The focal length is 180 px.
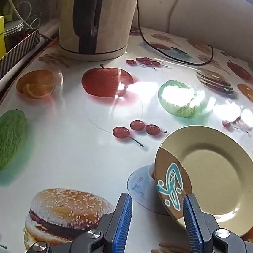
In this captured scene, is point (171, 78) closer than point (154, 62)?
Yes

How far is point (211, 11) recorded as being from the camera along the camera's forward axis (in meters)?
0.431

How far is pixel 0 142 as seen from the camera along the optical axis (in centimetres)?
19.3

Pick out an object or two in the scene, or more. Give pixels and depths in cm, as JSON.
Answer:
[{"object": "fruit-and-burger tablecloth", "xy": [74, 137], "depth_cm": 21.3}, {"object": "cream plate", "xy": [212, 174], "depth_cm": 19.5}]

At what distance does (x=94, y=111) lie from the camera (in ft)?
0.795

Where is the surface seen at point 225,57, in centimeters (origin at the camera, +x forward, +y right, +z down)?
(46.7, 28.6, -22.1)

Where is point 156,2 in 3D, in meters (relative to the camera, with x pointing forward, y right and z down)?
(0.443, 0.070, -0.371)

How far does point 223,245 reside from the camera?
56 mm

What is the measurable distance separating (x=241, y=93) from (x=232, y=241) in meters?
0.383

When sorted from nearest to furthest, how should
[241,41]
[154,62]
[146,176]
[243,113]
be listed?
1. [146,176]
2. [243,113]
3. [154,62]
4. [241,41]

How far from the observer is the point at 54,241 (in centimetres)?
13.8

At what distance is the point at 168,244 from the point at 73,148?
14.6 cm

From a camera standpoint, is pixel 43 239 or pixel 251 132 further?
pixel 251 132

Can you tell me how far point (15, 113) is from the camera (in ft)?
0.735

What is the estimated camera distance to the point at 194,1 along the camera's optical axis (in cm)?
41.9

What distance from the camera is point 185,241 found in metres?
0.150

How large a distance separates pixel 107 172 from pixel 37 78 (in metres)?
0.202

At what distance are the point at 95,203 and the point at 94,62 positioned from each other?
0.250 m
